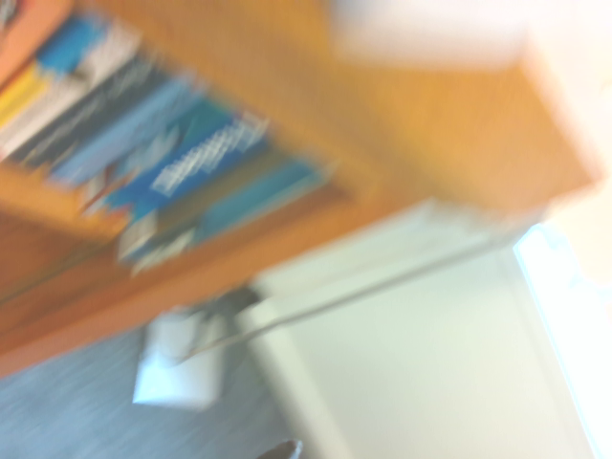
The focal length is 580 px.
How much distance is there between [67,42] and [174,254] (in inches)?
8.24

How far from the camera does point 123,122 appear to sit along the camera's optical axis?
404mm

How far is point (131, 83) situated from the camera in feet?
1.213

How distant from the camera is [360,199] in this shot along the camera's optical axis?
382mm

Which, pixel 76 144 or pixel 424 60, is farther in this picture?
pixel 76 144

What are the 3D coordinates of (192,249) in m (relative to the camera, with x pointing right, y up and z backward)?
(-0.096, -0.021, -0.486)

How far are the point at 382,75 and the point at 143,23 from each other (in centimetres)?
9.3

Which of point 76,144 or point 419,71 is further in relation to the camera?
point 76,144

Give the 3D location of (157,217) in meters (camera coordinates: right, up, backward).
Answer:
(-0.125, 0.005, -0.483)

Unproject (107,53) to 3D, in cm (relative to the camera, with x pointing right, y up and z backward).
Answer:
(-11.9, 10.2, -34.8)

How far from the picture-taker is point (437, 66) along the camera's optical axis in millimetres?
230

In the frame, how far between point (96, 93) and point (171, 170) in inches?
3.21

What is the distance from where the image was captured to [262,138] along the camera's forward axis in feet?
1.319

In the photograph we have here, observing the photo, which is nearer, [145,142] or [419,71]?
[419,71]

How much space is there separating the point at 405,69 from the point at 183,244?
0.307 m

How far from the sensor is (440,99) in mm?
249

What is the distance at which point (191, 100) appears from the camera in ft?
1.243

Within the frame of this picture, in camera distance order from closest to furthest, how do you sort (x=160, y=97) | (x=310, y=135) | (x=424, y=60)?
(x=424, y=60)
(x=310, y=135)
(x=160, y=97)

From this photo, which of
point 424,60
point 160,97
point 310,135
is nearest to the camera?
point 424,60

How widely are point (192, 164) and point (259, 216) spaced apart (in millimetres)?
63

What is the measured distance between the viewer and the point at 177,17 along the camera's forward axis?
0.209m

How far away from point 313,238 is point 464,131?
0.163 metres

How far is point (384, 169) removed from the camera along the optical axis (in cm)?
31.8
